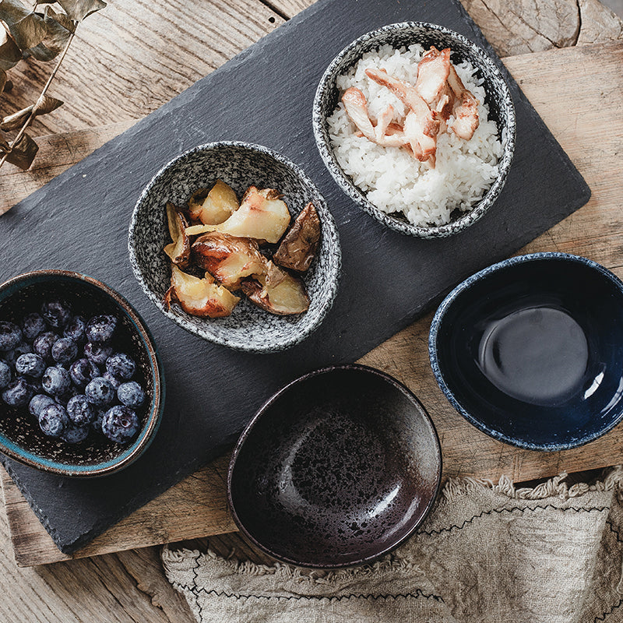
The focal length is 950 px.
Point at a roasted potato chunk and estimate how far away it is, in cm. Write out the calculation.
Position in the image: (254, 217)
Edge pixels: (188, 234), (287, 209)
Apparent size = sqrt((287 - 188)^2 + (234 - 209)^2) = 102 px
Actual size ≈ 5.4 cm
Distance from the camera = focal length * actual size / apparent size = 950 * 5.4 / 102 = 50.3 cm
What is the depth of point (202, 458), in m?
0.534
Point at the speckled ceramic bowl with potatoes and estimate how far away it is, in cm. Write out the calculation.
Position in the image: (239, 179)
Edge pixels: (172, 160), (306, 336)
Apparent size = sqrt((306 - 172)^2 + (336 - 160)^2) = 221 px
Actual size ≈ 11.6 cm
Distance from the camera = focal length * actual size / apparent size = 950 * 11.6 / 221 = 49.9 cm
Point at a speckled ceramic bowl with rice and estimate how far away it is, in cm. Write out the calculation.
Position in the image: (385, 187)
Edge pixels: (392, 25), (440, 237)
Apparent size = sqrt((440 - 392)^2 + (237 - 25)^2) = 217 px
Actual size ≈ 11.7 cm
Distance from the camera = focal length * actual size / apparent size = 950 * 11.7 / 217 = 51.2 cm
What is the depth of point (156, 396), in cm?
48.3
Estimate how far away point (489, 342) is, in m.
0.549
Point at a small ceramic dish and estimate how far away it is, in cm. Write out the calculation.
Position in the image: (459, 54)
Edge pixels: (371, 31), (473, 221)
Apparent size = sqrt((473 - 371)^2 + (221 - 31)^2) = 216 px
Actual size ≈ 11.6 cm
Distance from the camera = focal length * actual size / apparent size = 950 * 11.6 / 216 = 51.0 cm
